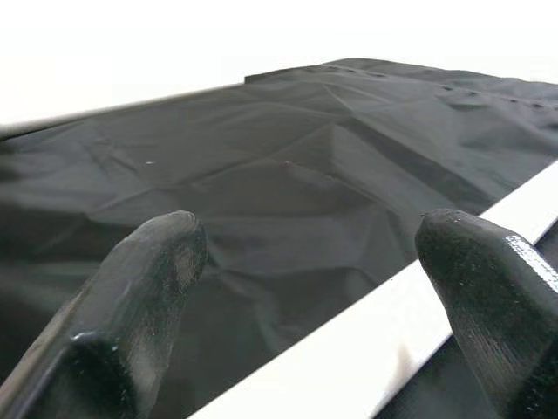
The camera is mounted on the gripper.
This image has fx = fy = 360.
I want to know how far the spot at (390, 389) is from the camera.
about 129 millimeters
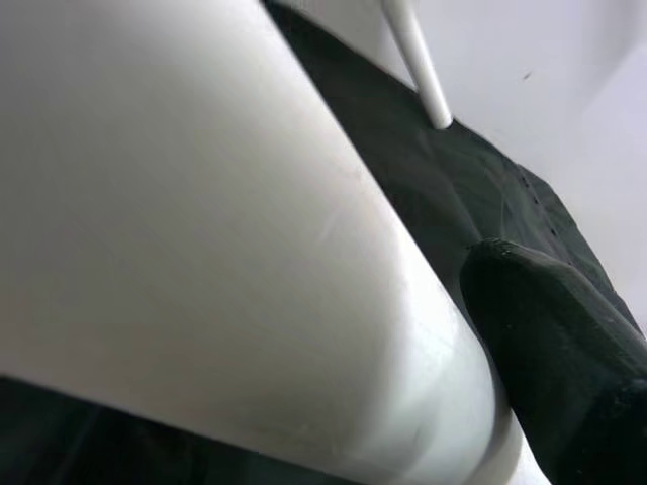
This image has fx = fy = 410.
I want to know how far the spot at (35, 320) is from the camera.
about 42 millimeters
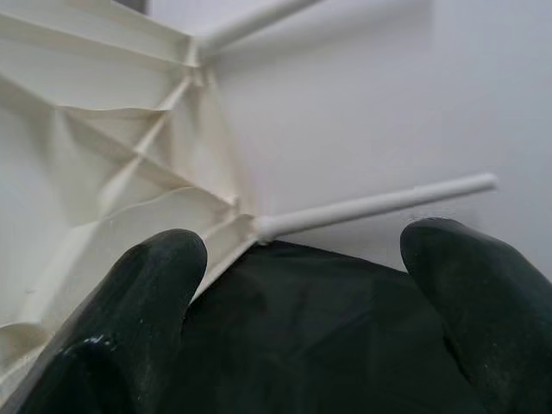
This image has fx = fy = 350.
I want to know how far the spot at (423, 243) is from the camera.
about 91 millimeters
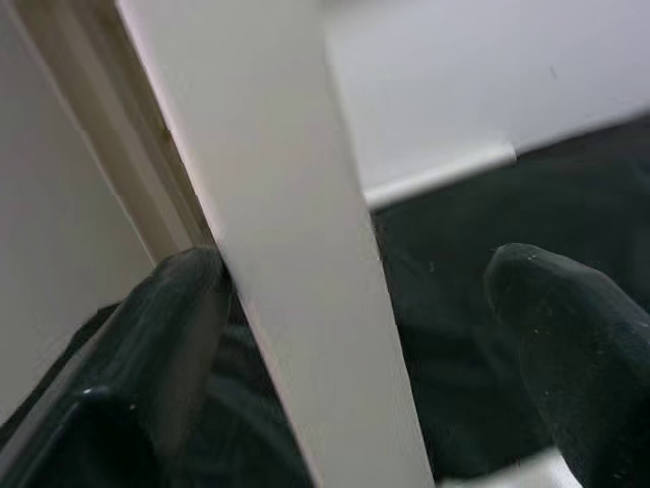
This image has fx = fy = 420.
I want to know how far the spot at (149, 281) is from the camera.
about 73 millimeters
